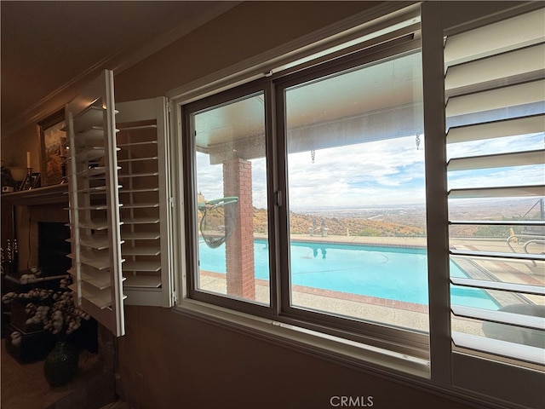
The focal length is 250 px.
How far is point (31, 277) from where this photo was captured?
207cm

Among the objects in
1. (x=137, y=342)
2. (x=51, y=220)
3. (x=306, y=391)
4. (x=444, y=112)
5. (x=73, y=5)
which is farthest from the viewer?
(x=51, y=220)

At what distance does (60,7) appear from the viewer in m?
1.28

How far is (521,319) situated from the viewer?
2.20 ft

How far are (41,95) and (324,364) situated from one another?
10.6 ft

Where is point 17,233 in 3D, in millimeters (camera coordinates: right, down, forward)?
(-3136, 351, 3088)

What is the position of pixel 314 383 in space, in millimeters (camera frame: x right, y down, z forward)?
(175, 739, 1040)

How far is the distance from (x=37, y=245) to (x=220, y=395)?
2807 millimetres

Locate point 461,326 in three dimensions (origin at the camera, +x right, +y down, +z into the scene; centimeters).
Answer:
(63, 41, 84)

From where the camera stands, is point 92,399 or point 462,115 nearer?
point 462,115

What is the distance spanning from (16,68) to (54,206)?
4.03 feet

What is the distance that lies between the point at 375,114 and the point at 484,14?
411 millimetres

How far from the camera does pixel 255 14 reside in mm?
1185

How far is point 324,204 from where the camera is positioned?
45.9 inches

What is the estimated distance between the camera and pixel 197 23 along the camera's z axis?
54.2 inches

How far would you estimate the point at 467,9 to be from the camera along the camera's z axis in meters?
0.71

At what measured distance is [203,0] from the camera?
1.26 metres

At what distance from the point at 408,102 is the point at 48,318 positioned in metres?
2.65

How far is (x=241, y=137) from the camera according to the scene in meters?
1.41

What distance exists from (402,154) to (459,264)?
0.44 metres

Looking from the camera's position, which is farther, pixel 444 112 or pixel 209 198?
pixel 209 198

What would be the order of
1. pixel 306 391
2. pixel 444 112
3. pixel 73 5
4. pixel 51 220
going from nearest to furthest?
pixel 444 112
pixel 306 391
pixel 73 5
pixel 51 220

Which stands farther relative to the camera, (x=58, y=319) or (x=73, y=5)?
(x=58, y=319)
